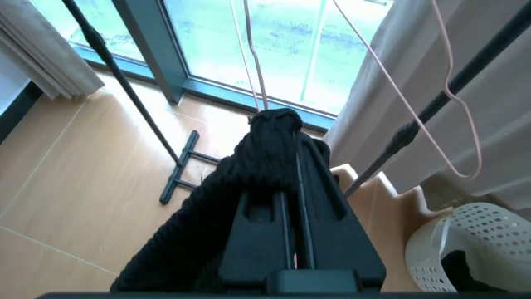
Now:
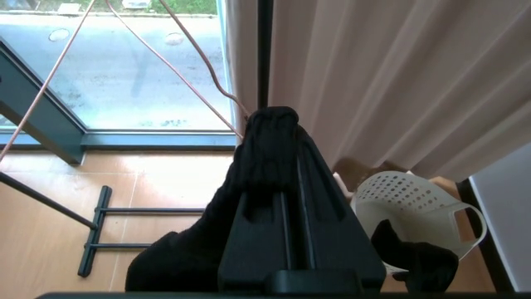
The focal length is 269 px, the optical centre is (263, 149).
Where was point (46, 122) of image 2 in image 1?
[164, 60]
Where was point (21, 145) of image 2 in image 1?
[134, 74]
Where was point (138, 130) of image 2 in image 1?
[234, 87]
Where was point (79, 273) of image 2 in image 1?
[160, 200]
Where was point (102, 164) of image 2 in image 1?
[195, 109]
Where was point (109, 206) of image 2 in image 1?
[195, 150]
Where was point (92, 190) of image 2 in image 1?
[183, 131]
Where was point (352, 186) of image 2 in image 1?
[435, 205]
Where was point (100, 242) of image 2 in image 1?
[181, 179]
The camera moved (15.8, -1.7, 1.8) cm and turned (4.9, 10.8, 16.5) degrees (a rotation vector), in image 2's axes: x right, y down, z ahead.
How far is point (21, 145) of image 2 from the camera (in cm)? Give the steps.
Match in image 1: (134, 74)
Lens distortion: too large to triangulate
Depth by eye ≈ 133.0 cm
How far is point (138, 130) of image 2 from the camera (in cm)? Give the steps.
Match in image 1: (234, 87)
Lens distortion: small
With the camera's turn undone = (234, 87) rotated by (-4.9, -10.8, -16.5) degrees = (169, 127)
Shift in x = 169 − 138 = 31 px
Pixels from centre = 169 − 263 = -94 px
Depth = (focal length × move right − pixels from centre × move ahead) / shift = (269 × 15.8 − (-94) × 1.8) / 31 = (4250.2 − (-169.2)) / 31 = 4419.4 / 31 = 142.6 cm
